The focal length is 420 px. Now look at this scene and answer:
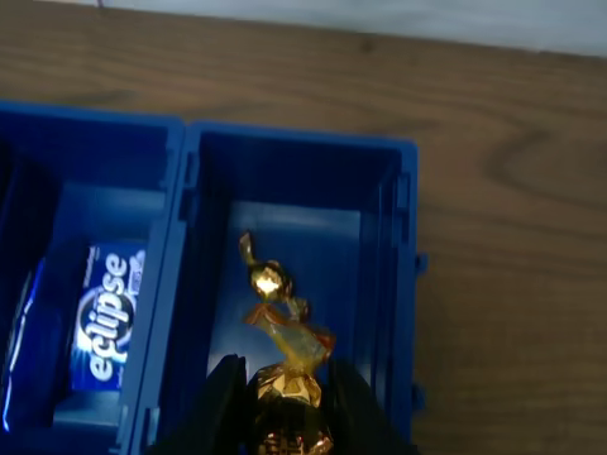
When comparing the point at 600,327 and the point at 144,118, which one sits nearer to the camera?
the point at 144,118

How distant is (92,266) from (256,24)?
0.643 ft

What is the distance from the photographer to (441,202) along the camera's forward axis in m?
0.264

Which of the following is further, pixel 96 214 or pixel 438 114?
pixel 438 114

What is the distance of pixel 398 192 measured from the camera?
0.175 meters

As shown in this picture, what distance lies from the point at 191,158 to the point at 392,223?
0.293 feet

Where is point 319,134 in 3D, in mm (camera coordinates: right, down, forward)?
(7, -40, 179)

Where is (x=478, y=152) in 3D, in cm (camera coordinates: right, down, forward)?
(11.5, -5.0, 27.6)

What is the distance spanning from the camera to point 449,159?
0.895 feet

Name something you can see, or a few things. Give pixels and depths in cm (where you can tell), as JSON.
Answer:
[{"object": "blue packet", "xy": [99, 321], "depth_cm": 20.0}, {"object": "gold-wrapped candy", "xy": [290, 394]}]

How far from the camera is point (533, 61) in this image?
298 mm

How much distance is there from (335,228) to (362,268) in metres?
0.032

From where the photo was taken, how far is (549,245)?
261 millimetres

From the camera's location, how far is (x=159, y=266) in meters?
0.159

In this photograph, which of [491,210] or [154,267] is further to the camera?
[491,210]

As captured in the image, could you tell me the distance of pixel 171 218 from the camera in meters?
0.164

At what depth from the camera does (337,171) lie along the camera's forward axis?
0.202m

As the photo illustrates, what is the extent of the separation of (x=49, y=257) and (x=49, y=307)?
2.9 centimetres
